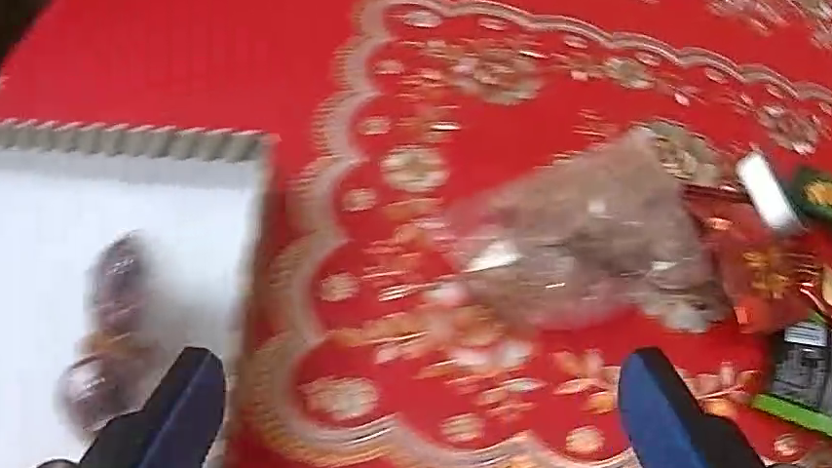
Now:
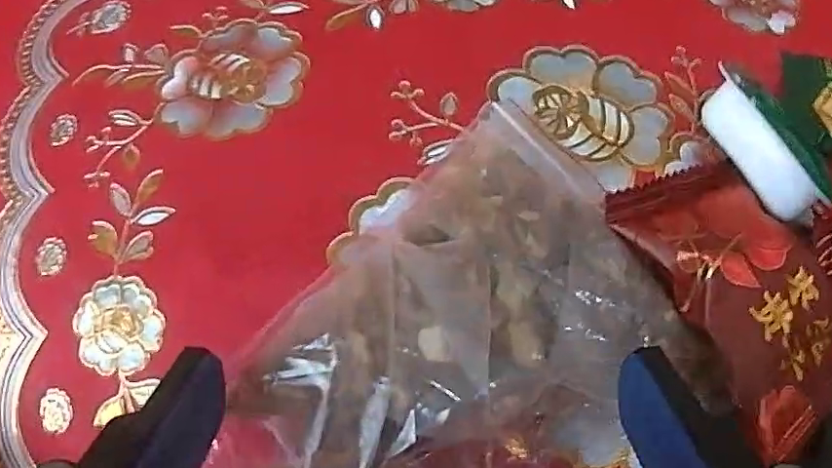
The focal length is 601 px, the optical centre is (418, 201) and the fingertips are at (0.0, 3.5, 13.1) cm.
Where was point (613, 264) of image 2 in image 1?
[678, 213]
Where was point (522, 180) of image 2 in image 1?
[643, 165]
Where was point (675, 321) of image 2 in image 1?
[704, 249]
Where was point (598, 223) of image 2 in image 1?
[675, 195]
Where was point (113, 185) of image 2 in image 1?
[419, 104]
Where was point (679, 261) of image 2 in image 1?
[710, 221]
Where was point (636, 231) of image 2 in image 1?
[693, 205]
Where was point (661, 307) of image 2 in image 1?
[697, 240]
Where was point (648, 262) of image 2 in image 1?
[695, 218]
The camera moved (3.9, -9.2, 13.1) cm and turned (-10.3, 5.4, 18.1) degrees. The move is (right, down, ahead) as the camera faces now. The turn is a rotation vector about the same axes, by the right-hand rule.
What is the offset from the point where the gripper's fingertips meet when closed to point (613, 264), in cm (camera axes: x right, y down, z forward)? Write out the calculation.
Match in image 1: (678, 213)
Lens distortion: large, but it mostly cancels out here
Corrected for the turn = (678, 213) rotated by (10.3, -5.4, -18.1) degrees = (594, 35)
Shift in y = 35 - 264 = -229 px
Pixels from centre = 35 - 201 = -166 px
Depth = (focal length * move down - pixels from centre * move ahead) / shift = (601 * (-9.2) - (-166) * 13.1) / (-229) = (-5529.2 - (-2174.6)) / (-229) = -3354.6 / (-229) = 14.6 cm
Right of the camera ≈ 5.0 cm
Down from the camera ≈ 1.6 cm
From the fingertips = (right, down, depth) - fingertips = (5.0, 1.6, 14.6) - (0.0, 3.5, 13.1) = (5.0, -1.9, 1.5) cm
Between the fingers? no
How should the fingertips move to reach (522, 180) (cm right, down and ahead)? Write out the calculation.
Match in image 1: (643, 165)
Lens distortion: small
Corrected for the turn = (643, 165) rotated by (10.3, -5.4, -18.1) degrees = (549, -2)
Shift in y = -2 - 180 = -182 px
Pixels from centre = -2 - 201 = -203 px
Depth = (focal length * move down - pixels from centre * move ahead) / shift = (601 * (-9.2) - (-203) * 13.1) / (-182) = (-5529.2 - (-2659.3)) / (-182) = -2869.9 / (-182) = 15.8 cm
Right of the camera = (x - centre x) * depth / focal length = (522 - 418) * 15.8 / 601 = 2.7 cm
Down from the camera = (y - centre y) * depth / focal length = (180 - 201) * 15.8 / 601 = -0.6 cm
From the fingertips = (right, down, depth) - fingertips = (2.7, -0.6, 15.8) - (0.0, 3.5, 13.1) = (2.7, -4.1, 2.7) cm
Between the fingers? no
